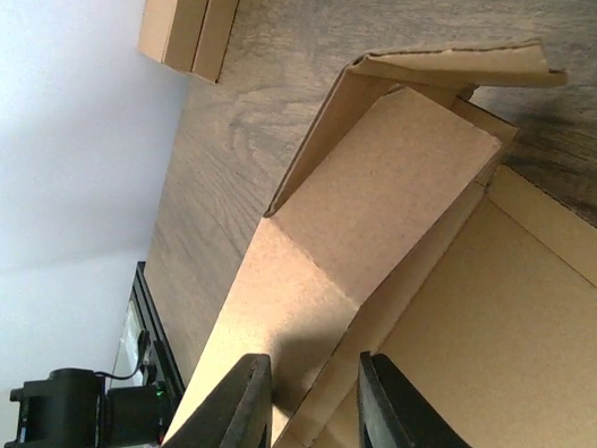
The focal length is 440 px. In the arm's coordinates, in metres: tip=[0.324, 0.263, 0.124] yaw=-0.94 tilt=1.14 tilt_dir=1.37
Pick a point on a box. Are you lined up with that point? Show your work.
Box: pixel (377, 197)
Spot straight below the gripper: (577, 369)
Offset right in the picture: about 0.007 m (measured in the arm's xy plane; from this camera angle, the point appears left of the landing spot)
Offset up in the picture: about 0.043 m
Picture right, in the arm's axes = (cos(yaw), sin(yaw)) = (cos(-0.94), sin(-0.94)) = (0.590, -0.808)
Picture up, in the arm's axes = (-sin(yaw), cos(yaw)) = (0.808, 0.590)
Move = offset right * picture right + offset up * picture up = 0.007 * (0.590, -0.808) + 0.043 * (0.808, 0.590) = (0.039, 0.020) m
New position = tip + move = (0.324, 0.263) + (0.039, 0.020) = (0.363, 0.283) m
Distance to move = sqrt(0.039^2 + 0.020^2) = 0.044 m
Lined up (within 0.02 m)? 0.044 >= 0.02, so no
